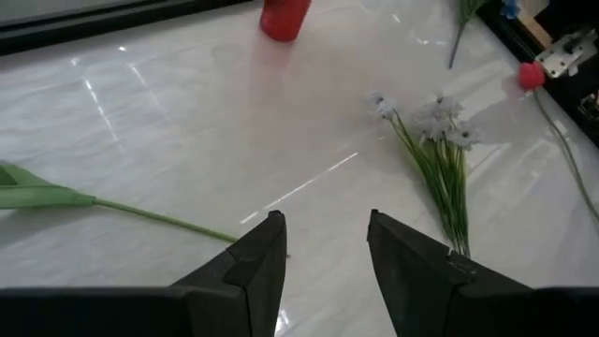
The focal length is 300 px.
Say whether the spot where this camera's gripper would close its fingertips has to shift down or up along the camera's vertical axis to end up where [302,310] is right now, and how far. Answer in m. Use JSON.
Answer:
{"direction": "down", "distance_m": 0.106}

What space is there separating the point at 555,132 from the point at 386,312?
0.46 meters

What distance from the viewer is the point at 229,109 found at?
0.33m

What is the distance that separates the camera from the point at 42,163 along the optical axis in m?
0.25

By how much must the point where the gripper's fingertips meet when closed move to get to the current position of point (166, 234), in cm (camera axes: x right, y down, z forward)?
(-12.7, 3.5, 15.1)

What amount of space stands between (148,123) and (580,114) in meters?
0.70

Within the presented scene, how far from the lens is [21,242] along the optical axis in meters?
0.23

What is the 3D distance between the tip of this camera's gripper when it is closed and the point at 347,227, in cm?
21.6

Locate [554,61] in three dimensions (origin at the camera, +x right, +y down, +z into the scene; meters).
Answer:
(0.477, -0.208, 0.567)

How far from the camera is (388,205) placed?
1.133 ft

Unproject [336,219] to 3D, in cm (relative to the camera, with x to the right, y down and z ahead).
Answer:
(3.6, 5.0, 31.8)

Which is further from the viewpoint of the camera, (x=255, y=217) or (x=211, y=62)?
(x=211, y=62)

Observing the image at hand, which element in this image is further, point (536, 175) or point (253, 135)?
point (536, 175)

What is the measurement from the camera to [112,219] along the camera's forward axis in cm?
25.1

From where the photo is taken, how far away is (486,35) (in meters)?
0.56

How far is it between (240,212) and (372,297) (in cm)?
15.5

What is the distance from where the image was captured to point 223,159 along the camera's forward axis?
11.91 inches

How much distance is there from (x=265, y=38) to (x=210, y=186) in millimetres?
208

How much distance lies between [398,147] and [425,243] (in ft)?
1.06

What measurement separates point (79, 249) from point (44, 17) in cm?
22.4

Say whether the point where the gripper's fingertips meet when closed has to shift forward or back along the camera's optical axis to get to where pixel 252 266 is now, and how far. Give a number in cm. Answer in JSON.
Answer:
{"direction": "back", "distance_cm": 4.4}

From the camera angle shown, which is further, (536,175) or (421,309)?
(536,175)

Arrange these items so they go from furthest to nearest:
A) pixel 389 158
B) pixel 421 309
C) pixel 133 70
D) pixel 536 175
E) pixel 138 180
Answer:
pixel 536 175, pixel 389 158, pixel 133 70, pixel 138 180, pixel 421 309

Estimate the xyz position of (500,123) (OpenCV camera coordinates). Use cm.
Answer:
(31.2, -7.6, 47.3)

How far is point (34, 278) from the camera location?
0.22 m

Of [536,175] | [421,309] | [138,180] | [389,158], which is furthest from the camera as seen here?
[536,175]

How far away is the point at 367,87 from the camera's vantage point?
0.41 meters
